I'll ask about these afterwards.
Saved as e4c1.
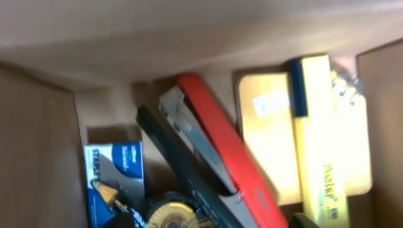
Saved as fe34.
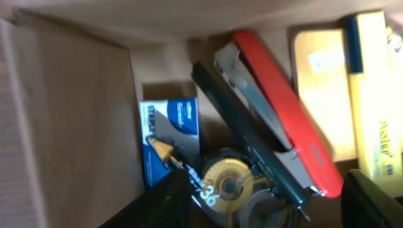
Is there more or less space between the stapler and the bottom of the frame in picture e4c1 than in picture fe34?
less
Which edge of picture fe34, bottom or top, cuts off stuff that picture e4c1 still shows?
top
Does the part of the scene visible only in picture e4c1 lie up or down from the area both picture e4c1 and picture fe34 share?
up
